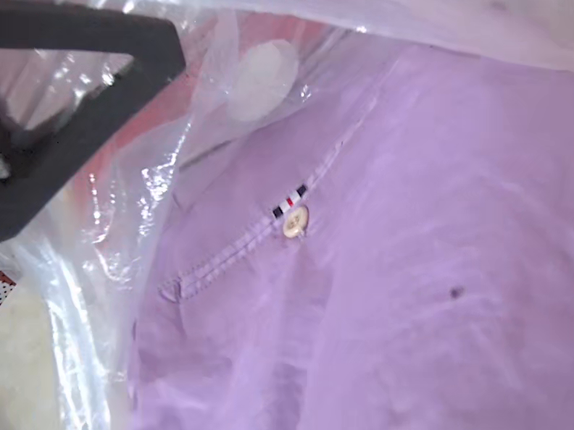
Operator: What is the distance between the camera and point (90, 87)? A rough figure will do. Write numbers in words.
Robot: One hundred sixty-seven millimetres.
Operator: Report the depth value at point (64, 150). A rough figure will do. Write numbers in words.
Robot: One hundred sixty-three millimetres.
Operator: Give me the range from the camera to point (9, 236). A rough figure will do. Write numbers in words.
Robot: One hundred sixty-two millimetres.
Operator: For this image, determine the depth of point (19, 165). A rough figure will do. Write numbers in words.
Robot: One hundred fifty-nine millimetres.
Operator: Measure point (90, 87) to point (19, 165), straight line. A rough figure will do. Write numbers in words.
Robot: Thirty-two millimetres.
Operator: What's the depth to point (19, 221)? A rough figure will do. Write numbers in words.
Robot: One hundred sixty-one millimetres.
